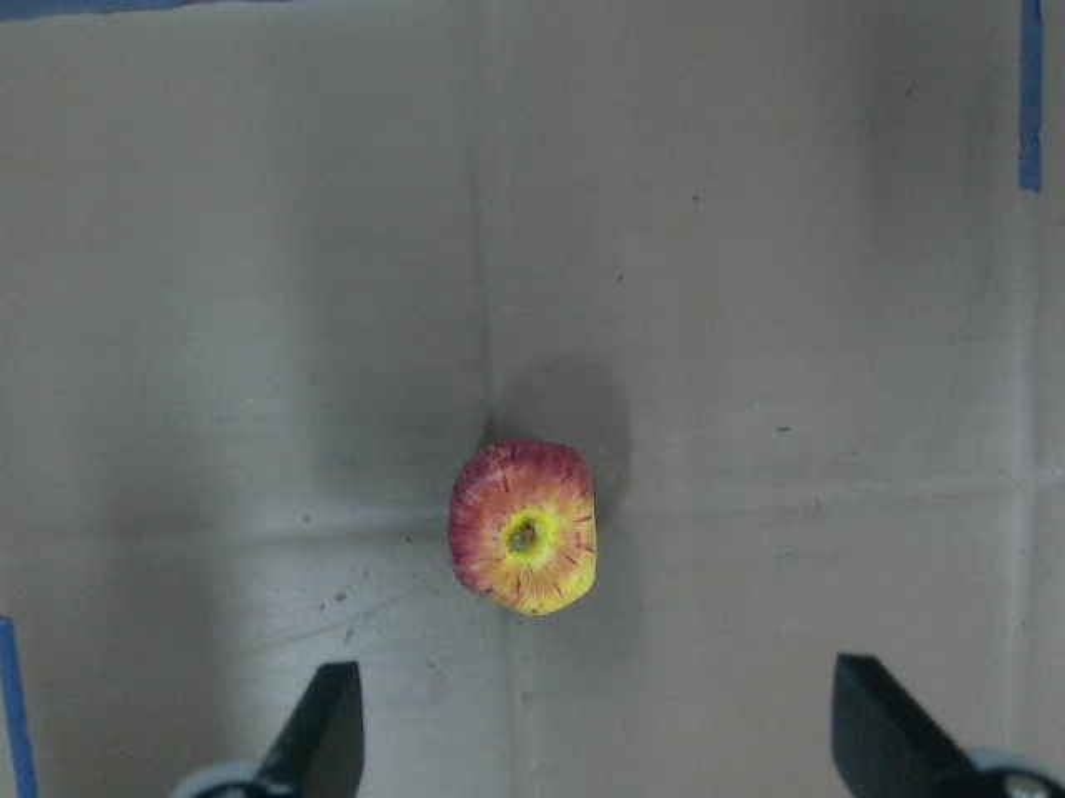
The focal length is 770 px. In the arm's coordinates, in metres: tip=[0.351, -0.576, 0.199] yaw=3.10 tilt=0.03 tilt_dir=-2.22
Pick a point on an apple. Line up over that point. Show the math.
Apple: pixel (523, 499)
Spot straight below the gripper: (563, 526)
Offset right in the image: about -0.015 m
Offset up in the image: about 0.011 m
Image right, in the arm's axes = (cos(yaw), sin(yaw)) = (cos(3.10), sin(3.10)) = (-0.999, 0.042)
Image up, in the arm's axes = (-sin(yaw), cos(yaw)) = (-0.042, -0.999)
Move = offset right * image right + offset up * image up = -0.015 * (-0.999, 0.042) + 0.011 * (-0.042, -0.999) = (0.015, -0.012) m
Target = tip + move = (0.351, -0.576) + (0.015, -0.012) = (0.366, -0.588) m
Distance to move = sqrt(0.015^2 + (-0.012)^2) = 0.019 m
Already lined up (within 0.02 m)? 0.019 < 0.02, so yes
